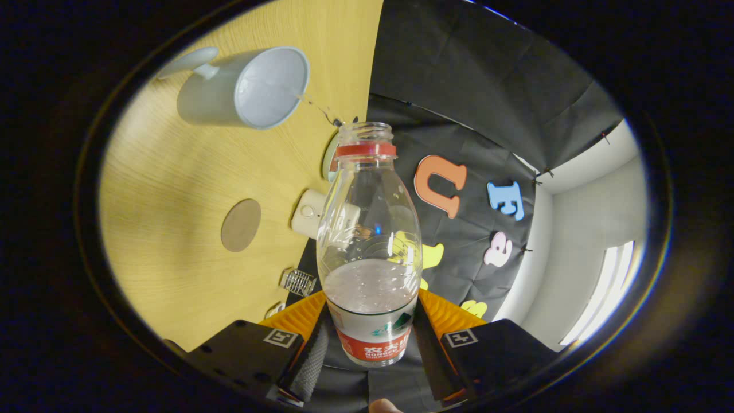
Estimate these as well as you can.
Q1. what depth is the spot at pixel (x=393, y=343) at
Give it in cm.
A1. roughly 9.9 centimetres

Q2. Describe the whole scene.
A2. A wide, round view shows a gripper with orange and black fingers holding an open plastic bottle. To one side is a light wooden surface with a mug and a round brown disc on it. To the other side, colourful letters are fixed to a black backdrop, with a pale wall or ceiling and a bright light beyond.

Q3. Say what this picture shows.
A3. A gripper holds a clear plastic bottle, partly filled with liquid, beside a wooden surface.

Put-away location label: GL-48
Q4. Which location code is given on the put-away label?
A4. The location code is GL-48.

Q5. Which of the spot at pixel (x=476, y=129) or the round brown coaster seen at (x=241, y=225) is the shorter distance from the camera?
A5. the round brown coaster seen at (x=241, y=225)

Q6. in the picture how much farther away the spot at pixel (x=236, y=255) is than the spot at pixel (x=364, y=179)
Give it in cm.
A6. roughly 20.0 centimetres

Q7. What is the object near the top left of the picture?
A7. A light blue-grey mug

